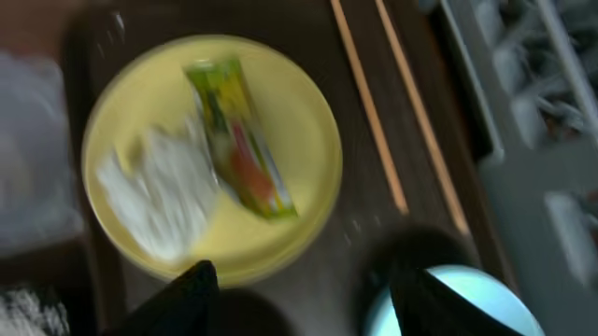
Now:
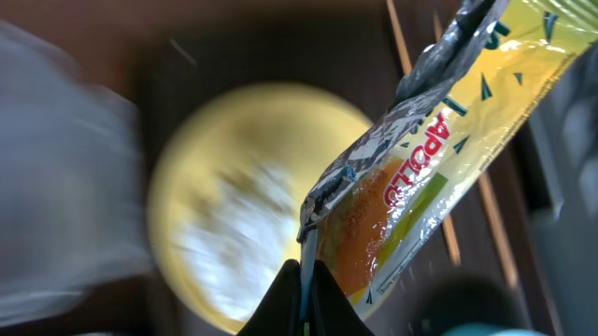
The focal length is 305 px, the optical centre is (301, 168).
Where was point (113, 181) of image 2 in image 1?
[49, 146]
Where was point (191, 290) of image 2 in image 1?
[128, 250]
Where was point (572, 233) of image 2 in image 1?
[514, 174]
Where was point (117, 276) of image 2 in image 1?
[54, 240]
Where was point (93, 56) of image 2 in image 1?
[30, 29]
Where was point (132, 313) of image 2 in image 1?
[69, 275]
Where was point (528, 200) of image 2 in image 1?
[473, 148]
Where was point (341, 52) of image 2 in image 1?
[278, 15]
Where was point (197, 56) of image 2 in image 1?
[135, 25]
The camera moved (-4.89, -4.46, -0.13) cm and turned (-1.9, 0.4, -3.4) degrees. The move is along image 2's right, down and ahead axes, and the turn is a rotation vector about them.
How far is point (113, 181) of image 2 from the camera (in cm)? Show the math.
In image 1: (49, 146)
Lens distortion: small
Corrected for the turn = (49, 146) rotated by (1.9, -0.4, 3.4) degrees = (47, 121)
Shift in x = 47 - 113 = -66 px
Pixels from centre = 47 - 301 = -254 px
Depth = (focal length × move right - pixels from centre × move ahead) / shift = (305 × (-4.89) - (-254) × (-0.13)) / (-66) = (-1491.45 - 33.02) / (-66) = -1524.47 / (-66) = 23.1 cm
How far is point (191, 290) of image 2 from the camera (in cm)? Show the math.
In image 1: (128, 250)
Lens distortion: small
Corrected for the turn = (128, 250) rotated by (1.9, -0.4, 3.4) degrees = (122, 229)
Shift in x = 122 - 191 = -69 px
Pixels from centre = 122 - 301 = -179 px
Depth = (focal length × move right - pixels from centre × move ahead) / shift = (305 × (-4.89) - (-179) × (-0.13)) / (-69) = (-1491.45 - 23.27) / (-69) = -1514.72 / (-69) = 22.0 cm
